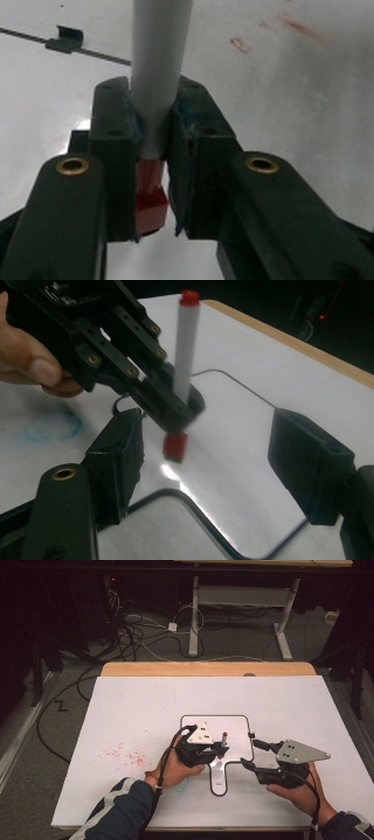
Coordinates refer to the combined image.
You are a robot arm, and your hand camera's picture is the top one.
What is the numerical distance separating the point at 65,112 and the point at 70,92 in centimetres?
1.3

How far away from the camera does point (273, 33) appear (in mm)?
248

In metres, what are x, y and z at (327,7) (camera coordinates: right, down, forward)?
(0.095, -0.091, 0.274)

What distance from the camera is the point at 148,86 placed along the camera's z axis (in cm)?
9.5

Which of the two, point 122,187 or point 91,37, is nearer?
point 122,187

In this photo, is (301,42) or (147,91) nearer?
(147,91)

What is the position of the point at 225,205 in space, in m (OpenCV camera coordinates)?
(0.008, 0.015, 0.088)

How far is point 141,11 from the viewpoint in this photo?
8.1 centimetres

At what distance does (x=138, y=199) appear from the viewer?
0.12 m

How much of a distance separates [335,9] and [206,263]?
0.21 metres

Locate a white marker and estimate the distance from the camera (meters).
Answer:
[167, 21], 0.083 meters

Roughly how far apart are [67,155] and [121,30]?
6.79 inches

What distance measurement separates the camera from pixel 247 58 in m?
0.23

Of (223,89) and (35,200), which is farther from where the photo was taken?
(223,89)

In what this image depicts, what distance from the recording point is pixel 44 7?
0.24 metres

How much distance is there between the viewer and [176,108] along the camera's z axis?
3.97 inches

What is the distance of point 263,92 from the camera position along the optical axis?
0.701 feet

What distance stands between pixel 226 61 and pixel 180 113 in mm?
135
